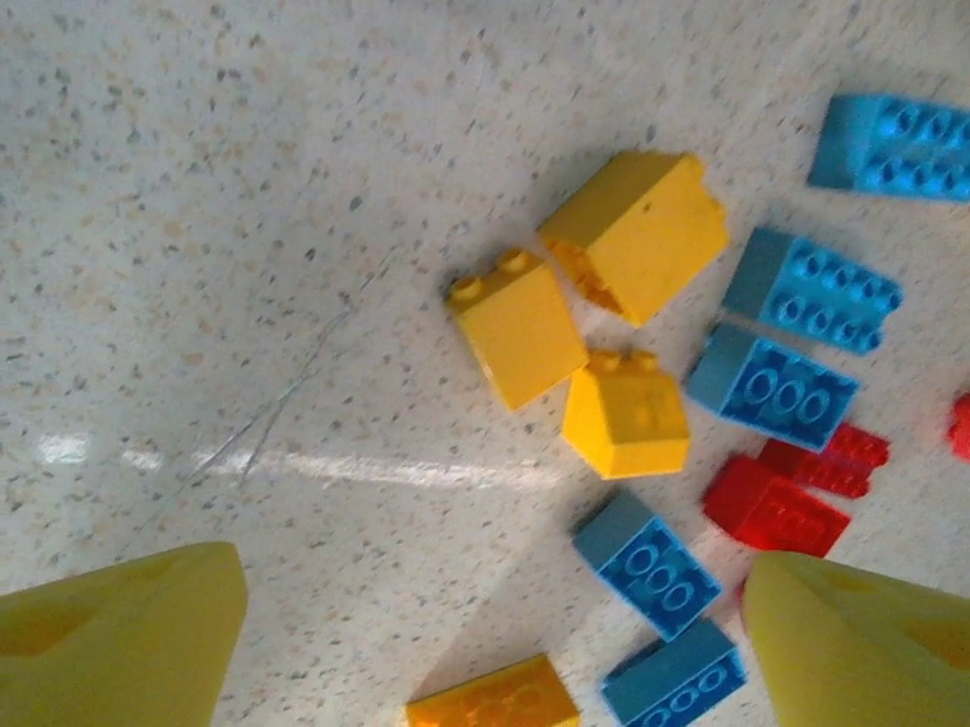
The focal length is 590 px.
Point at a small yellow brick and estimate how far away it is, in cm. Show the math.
Location: (625, 423)
Endpoints: (566, 414), (684, 414)
Apparent size = 684 − 566 = 118 px
Physical size ≈ 4.0 cm
Distance from the camera = focal length × physical size ÷ apparent size = 590 × 4.0 ÷ 118 = 20.0 cm
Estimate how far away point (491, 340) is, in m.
0.174
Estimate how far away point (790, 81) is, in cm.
19.7
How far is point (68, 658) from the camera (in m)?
0.059
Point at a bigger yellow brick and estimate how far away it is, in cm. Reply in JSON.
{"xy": [523, 695], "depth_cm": 23.7}
